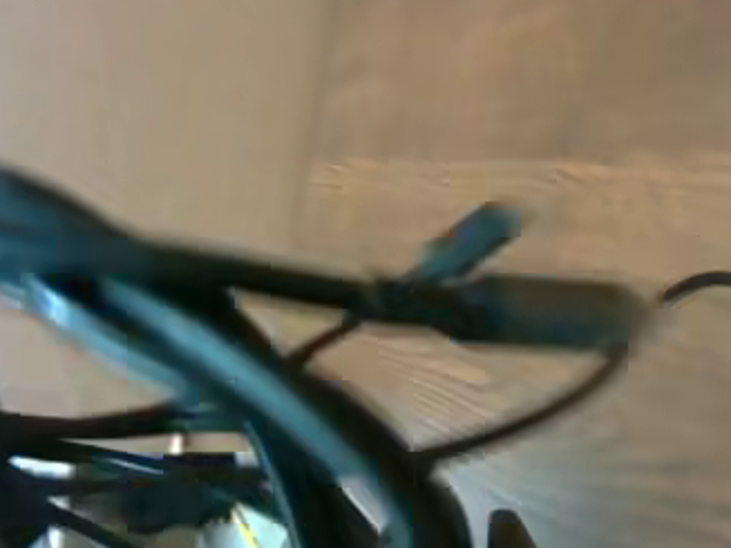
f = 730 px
| point <703, 385> z-depth | 0.364 metres |
| Euclidean distance point <548, 520> to point <369, 175> | 0.432 metres |
| viewer distance to point <548, 520> | 0.459 metres |
| nearer the camera, point <454, 106> or point <559, 189> | Point <559, 189> |
| viewer distance to point <369, 175> | 0.782 metres |
| depth at point <52, 350> | 0.875 metres |
| dist point <703, 385> to point <559, 189> | 0.181 metres |
| point <206, 338> → point <454, 106> length | 0.579 metres |
